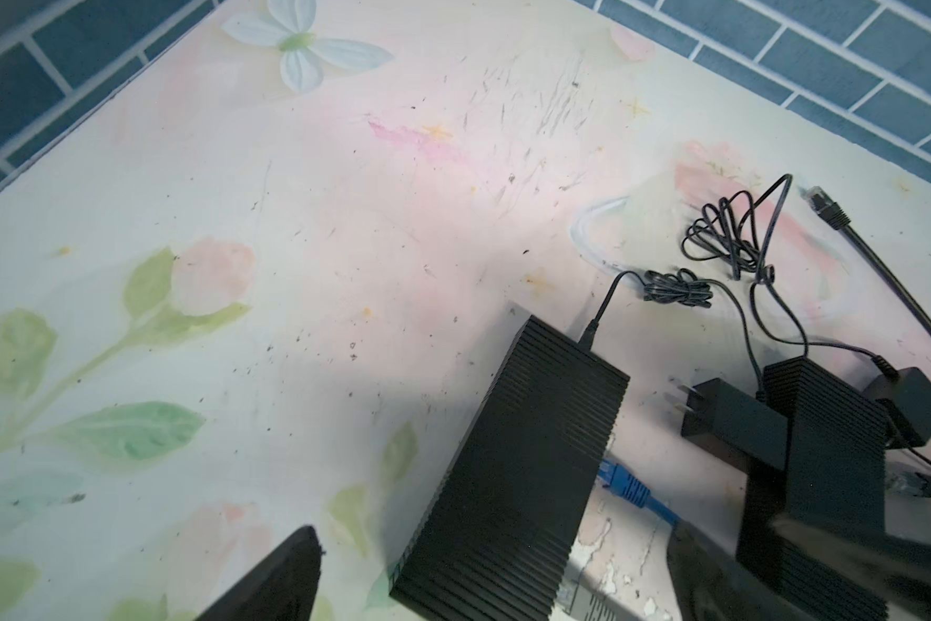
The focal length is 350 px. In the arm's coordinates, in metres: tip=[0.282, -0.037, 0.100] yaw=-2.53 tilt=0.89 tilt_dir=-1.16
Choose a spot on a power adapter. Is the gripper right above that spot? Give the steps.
Power adapter: pixel (730, 425)
Going straight down, the gripper lands at: (448, 522)
Error right in the picture ≈ 0.164 m
Error up in the picture ≈ 0.044 m
Picture right, in the arm's axes = (cos(yaw), sin(yaw)) = (cos(-2.53), sin(-2.53)) = (-0.819, -0.574)
Picture up, in the arm's axes = (-sin(yaw), cos(yaw)) = (0.574, -0.819)
Move = error right × picture right + error up × picture up = 0.164 × (-0.819, -0.574) + 0.044 × (0.574, -0.819) = (-0.109, -0.130) m
New position = tip + move = (0.282, -0.037) + (-0.109, -0.130) = (0.173, -0.167) m
Distance to move = √((-0.109)² + (-0.130)²) = 0.170 m
Lined up (within 0.02 m)? 0.170 ≥ 0.02, so no
